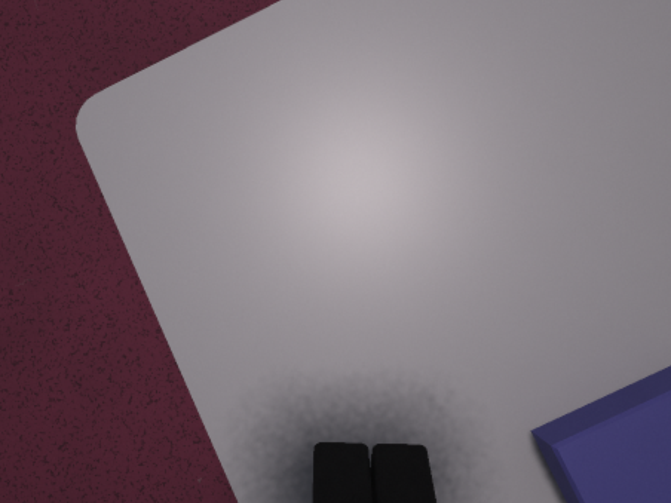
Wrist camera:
camera to the block located at (650, 445) distance pls

16.7 cm

Report the depth value at the point at (64, 382).

19.7 cm

how far is it the block located at (650, 445) to the point at (385, 438)

7.9 cm

Please report the distance between the lens and the point at (259, 465).

19.2 cm

How far away from the viewer does the point at (385, 438) sit?

19.1 cm

please estimate depth for the point at (42, 327)

19.9 cm

